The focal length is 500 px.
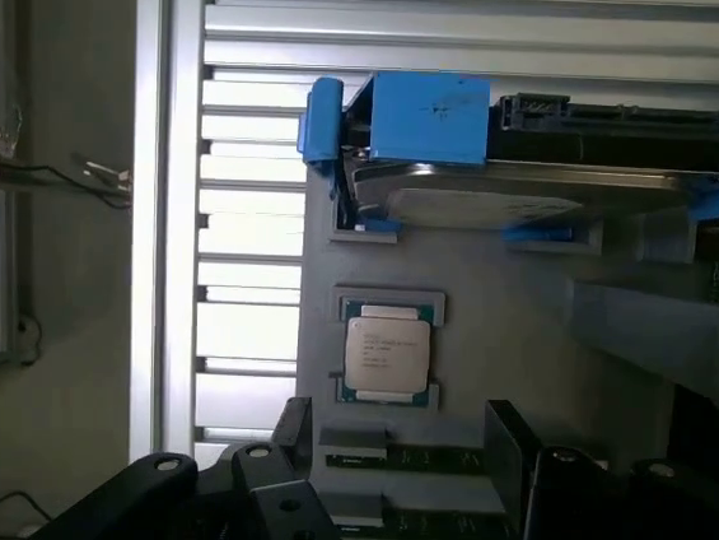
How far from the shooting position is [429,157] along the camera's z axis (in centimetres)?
10.9

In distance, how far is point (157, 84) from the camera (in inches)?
10.59

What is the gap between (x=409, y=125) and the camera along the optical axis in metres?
0.110

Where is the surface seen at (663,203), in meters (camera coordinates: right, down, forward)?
(0.089, -0.020, 0.146)

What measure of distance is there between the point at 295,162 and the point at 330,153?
0.552 feet

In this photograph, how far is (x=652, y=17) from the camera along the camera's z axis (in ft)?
0.864

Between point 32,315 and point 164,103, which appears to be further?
point 32,315

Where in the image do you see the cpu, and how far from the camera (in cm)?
(388, 354), 25.6 cm

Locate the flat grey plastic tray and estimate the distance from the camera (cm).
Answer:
[510,330], 26.6 cm

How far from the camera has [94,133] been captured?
1.054 m

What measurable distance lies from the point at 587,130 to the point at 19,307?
4.210 feet

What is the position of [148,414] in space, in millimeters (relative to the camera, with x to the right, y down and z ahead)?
(-118, 80, 277)

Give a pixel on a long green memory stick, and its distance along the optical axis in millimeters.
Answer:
(396, 462), 251 millimeters

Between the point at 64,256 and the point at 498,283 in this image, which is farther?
the point at 64,256

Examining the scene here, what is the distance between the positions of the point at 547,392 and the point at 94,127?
3.586 ft

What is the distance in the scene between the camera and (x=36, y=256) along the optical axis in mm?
1094

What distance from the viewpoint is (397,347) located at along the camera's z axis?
25.6 centimetres

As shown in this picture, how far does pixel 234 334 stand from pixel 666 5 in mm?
290

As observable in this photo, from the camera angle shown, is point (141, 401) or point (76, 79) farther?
point (76, 79)

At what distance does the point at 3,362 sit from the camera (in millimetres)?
1016
